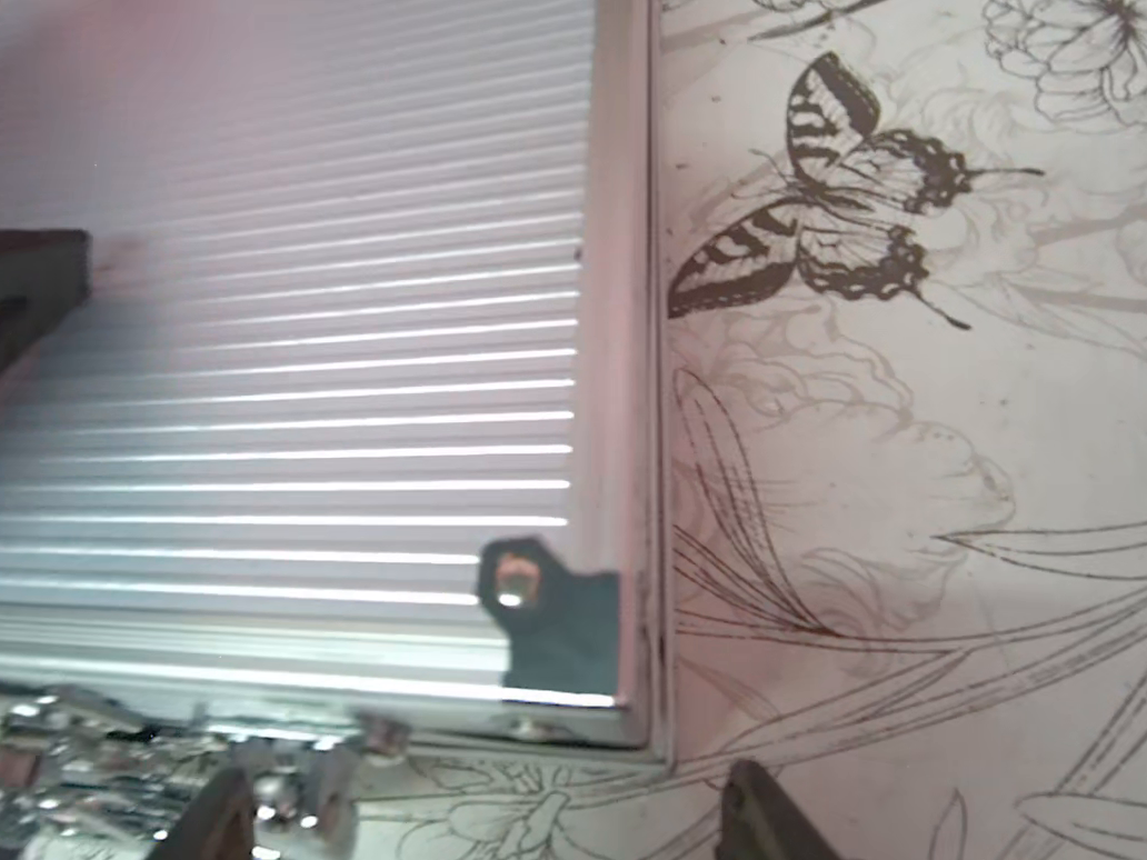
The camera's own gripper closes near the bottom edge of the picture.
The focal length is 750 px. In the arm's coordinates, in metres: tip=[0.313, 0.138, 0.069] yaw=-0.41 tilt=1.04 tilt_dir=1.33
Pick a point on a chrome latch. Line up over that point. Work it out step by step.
Chrome latch: pixel (76, 772)
Where the gripper would land: (576, 835)
Offset right in the image ≈ -0.073 m
Offset up in the image ≈ 0.008 m
Image right, in the arm's axes = (cos(yaw), sin(yaw)) = (cos(-0.41), sin(-0.41)) = (0.917, -0.399)
Image up, in the arm's axes = (-sin(yaw), cos(yaw)) = (0.399, 0.917)
Move = offset right × image right + offset up × image up = -0.073 × (0.917, -0.399) + 0.008 × (0.399, 0.917) = (-0.064, 0.036) m
Goal = tip + move = (0.313, 0.138) + (-0.064, 0.036) = (0.249, 0.174) m
Length of the move = √((-0.064)² + 0.036²) = 0.073 m
Lined up before the move (within 0.02 m)? 0.073 ≥ 0.02, so no
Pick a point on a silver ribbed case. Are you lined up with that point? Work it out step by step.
Silver ribbed case: pixel (320, 87)
Where the gripper would land: (576, 835)
Offset right in the image ≈ -0.036 m
Offset up in the image ≈ 0.131 m
Image right, in the arm's axes = (cos(yaw), sin(yaw)) = (cos(-0.41), sin(-0.41)) = (0.917, -0.399)
Image up, in the arm's axes = (-sin(yaw), cos(yaw)) = (0.399, 0.917)
Move = offset right × image right + offset up × image up = -0.036 × (0.917, -0.399) + 0.131 × (0.399, 0.917) = (0.019, 0.134) m
Goal = tip + move = (0.313, 0.138) + (0.019, 0.134) = (0.332, 0.272) m
Length of the move = √(0.019² + 0.134²) = 0.135 m
Lined up (within 0.02 m)? 0.135 ≥ 0.02, so no
